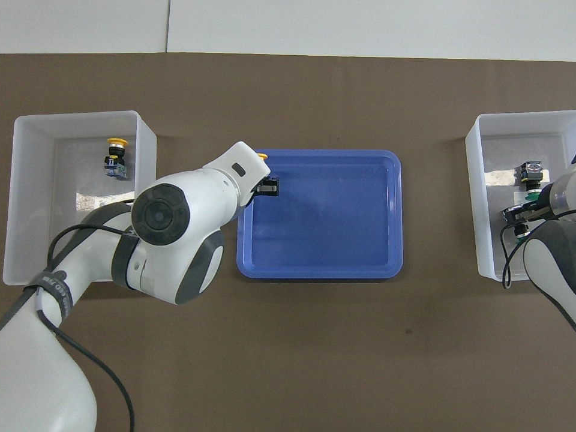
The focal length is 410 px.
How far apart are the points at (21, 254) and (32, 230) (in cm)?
5.7
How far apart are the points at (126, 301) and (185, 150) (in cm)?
34.0
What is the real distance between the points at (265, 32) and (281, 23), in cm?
4.2
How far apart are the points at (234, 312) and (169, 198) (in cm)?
43.9
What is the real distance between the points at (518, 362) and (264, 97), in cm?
78.4
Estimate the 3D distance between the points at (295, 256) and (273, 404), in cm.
29.8
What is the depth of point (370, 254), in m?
0.868
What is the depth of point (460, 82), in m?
0.926
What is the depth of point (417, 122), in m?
0.912
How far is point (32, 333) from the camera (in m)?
0.408
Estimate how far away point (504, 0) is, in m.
0.960
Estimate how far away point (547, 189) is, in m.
0.678
